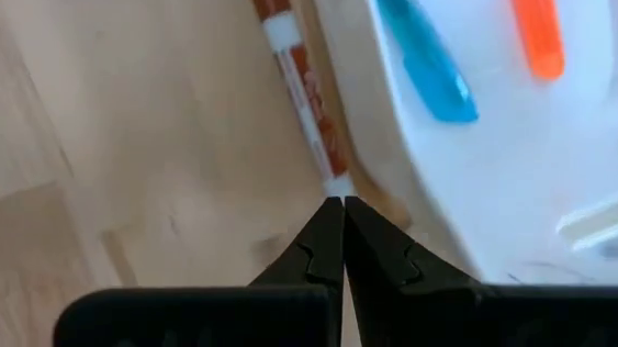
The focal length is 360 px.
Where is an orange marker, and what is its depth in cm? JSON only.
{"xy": [532, 9], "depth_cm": 14.1}
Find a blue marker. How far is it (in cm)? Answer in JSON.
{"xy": [420, 40], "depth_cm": 12.8}
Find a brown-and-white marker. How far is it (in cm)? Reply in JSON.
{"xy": [294, 73], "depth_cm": 12.9}
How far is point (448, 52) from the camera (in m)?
0.14
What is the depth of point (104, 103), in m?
0.12
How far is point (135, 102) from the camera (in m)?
0.12
